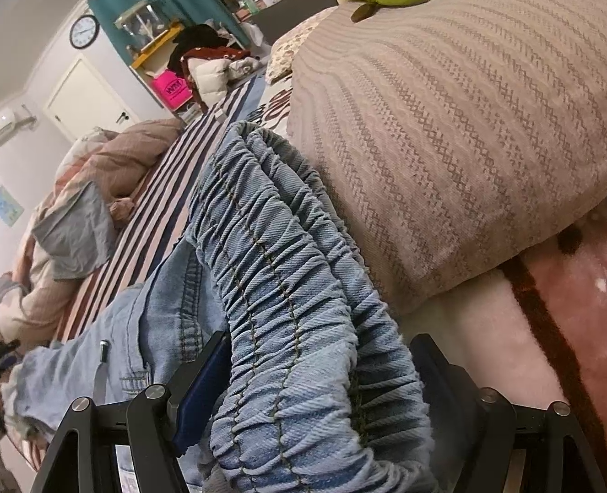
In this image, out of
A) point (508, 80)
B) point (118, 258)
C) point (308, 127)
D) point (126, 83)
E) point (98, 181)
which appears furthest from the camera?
point (126, 83)

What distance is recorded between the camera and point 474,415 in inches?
2.22

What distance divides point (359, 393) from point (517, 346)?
69mm

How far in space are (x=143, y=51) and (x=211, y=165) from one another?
3022 mm

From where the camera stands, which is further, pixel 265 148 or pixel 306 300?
pixel 265 148

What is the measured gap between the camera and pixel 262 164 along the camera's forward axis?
0.104 meters

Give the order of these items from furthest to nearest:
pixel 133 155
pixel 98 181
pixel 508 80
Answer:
pixel 133 155 → pixel 98 181 → pixel 508 80

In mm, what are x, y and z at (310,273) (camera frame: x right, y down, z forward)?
(2, 8, 82)

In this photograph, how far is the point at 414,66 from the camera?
9.9 cm

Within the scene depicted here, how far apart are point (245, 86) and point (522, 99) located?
1157 mm

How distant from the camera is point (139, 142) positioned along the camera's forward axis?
897mm

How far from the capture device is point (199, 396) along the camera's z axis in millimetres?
74

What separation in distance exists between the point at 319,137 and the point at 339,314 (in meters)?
0.092

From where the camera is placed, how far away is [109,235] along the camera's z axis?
0.601 meters

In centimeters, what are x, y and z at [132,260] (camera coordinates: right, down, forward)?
(-31.5, 2.2, 44.7)

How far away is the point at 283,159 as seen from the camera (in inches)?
4.67

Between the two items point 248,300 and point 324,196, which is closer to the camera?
point 248,300

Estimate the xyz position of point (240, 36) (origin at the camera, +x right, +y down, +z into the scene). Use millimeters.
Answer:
(-631, -2019, 2106)

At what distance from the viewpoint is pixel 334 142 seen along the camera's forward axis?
118mm

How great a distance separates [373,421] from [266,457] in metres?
0.033

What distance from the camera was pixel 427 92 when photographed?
0.092m

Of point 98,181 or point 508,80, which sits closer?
point 508,80

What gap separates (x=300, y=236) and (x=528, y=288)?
0.097 meters
